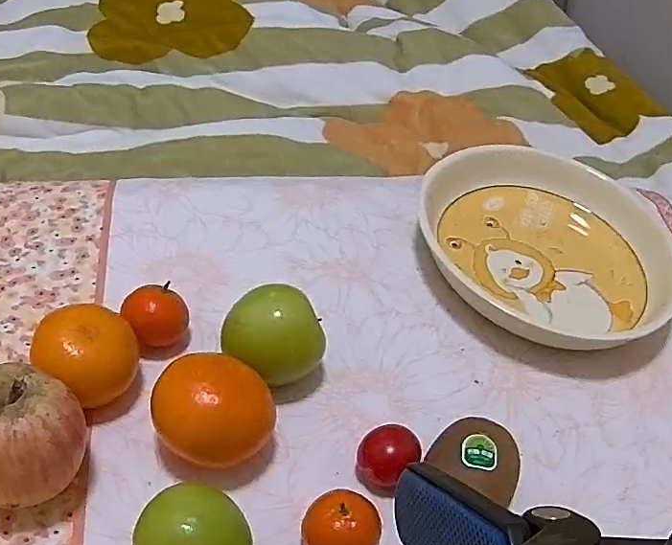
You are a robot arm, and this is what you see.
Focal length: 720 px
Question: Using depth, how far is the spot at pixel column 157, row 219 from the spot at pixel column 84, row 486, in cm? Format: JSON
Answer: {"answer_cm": 21.2}

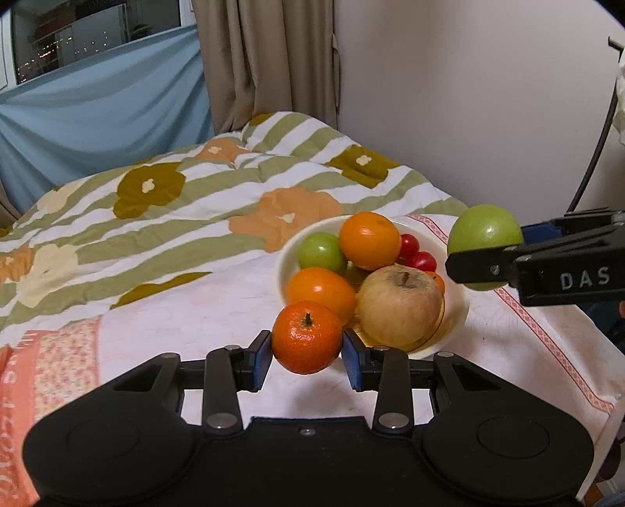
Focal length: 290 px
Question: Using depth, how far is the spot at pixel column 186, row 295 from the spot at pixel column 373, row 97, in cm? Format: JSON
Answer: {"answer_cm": 118.4}

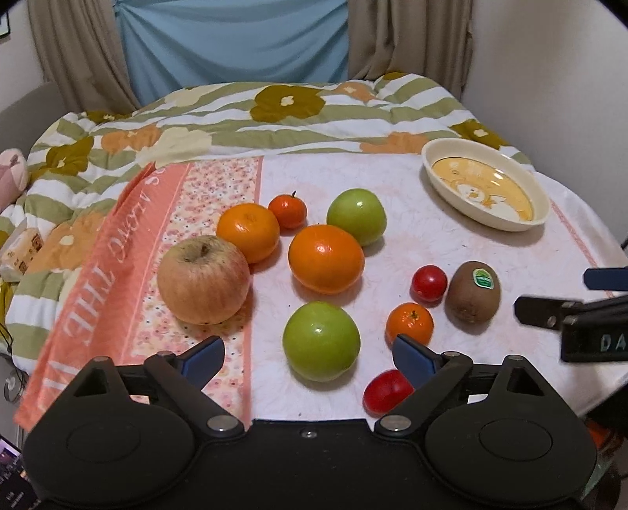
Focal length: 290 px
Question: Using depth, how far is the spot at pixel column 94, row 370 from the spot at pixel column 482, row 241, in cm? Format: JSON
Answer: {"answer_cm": 35.2}

